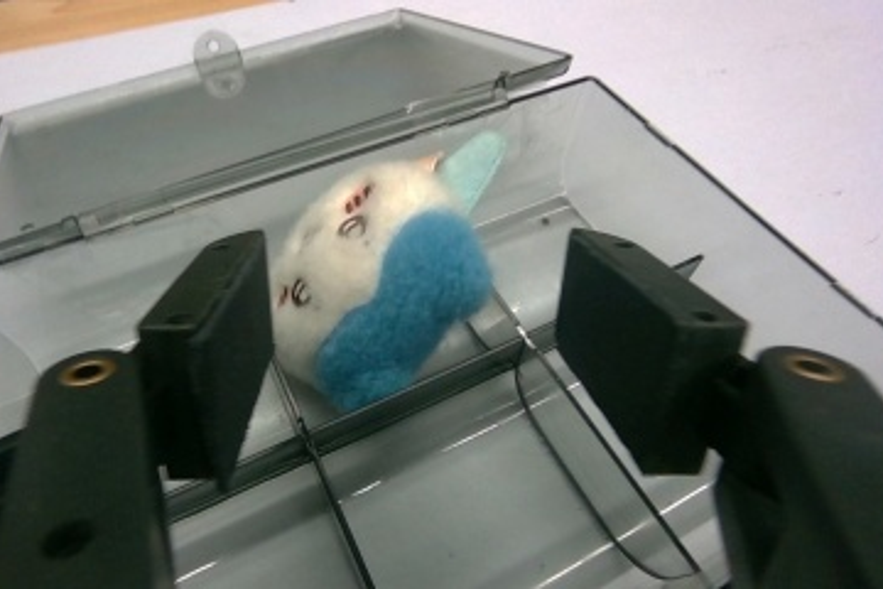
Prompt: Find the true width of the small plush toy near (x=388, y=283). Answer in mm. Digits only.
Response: 47

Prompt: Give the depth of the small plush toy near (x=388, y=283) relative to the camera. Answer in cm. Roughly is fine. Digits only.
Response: 12

